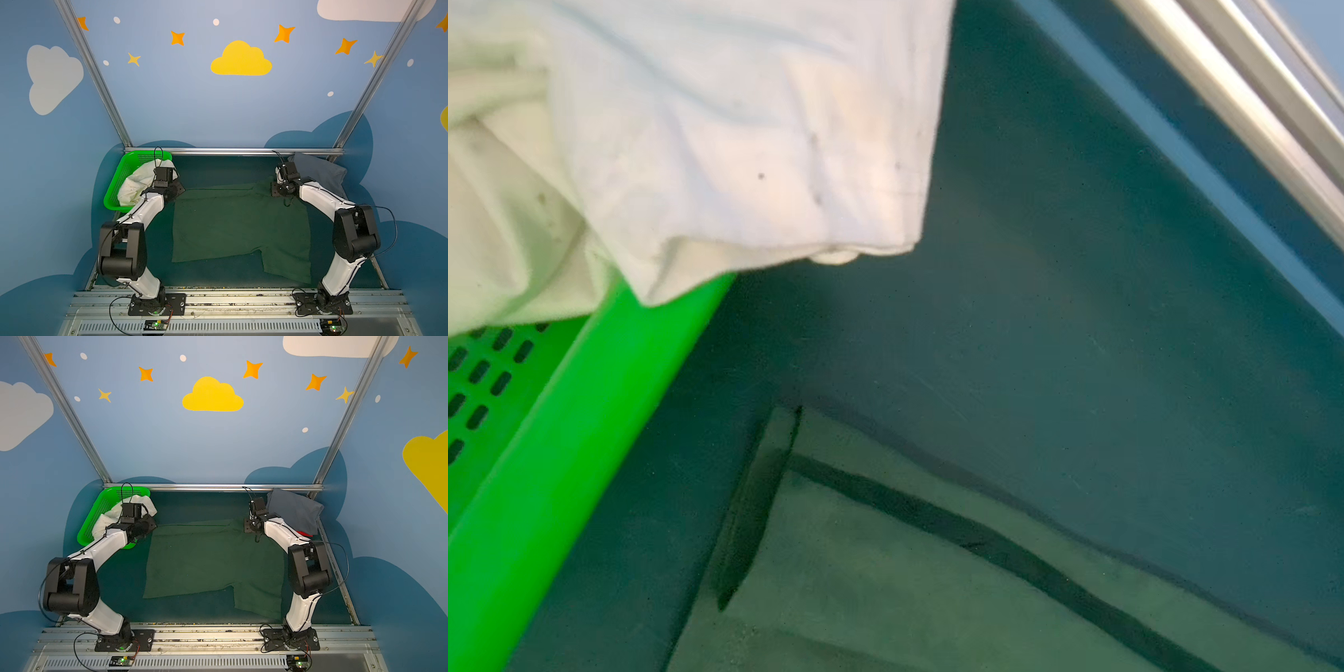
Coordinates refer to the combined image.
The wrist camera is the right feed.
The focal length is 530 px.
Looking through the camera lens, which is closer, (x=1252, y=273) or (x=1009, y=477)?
(x=1009, y=477)

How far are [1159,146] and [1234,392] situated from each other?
14.6 cm

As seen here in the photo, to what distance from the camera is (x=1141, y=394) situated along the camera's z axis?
28.6 centimetres

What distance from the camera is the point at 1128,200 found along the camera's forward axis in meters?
0.319

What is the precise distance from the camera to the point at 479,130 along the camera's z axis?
13.9cm

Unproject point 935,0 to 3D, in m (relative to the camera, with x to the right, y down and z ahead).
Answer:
(0.011, -0.084, 0.158)

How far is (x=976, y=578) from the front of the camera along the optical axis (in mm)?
205

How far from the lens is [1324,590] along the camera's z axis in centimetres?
31.3

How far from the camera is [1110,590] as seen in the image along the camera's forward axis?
0.801 ft

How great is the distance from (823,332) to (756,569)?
9.0cm

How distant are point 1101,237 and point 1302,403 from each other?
0.183 m

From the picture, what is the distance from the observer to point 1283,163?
0.897 ft

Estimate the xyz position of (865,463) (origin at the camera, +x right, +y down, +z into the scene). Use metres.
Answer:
(-0.012, 0.049, 0.210)

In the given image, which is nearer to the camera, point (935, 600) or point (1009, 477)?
point (935, 600)

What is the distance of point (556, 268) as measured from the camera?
0.500ft

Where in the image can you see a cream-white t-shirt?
(557, 118)

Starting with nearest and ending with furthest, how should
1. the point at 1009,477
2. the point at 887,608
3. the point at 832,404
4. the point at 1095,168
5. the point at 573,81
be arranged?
the point at 573,81, the point at 887,608, the point at 832,404, the point at 1009,477, the point at 1095,168

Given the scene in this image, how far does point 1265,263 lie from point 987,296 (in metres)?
0.228
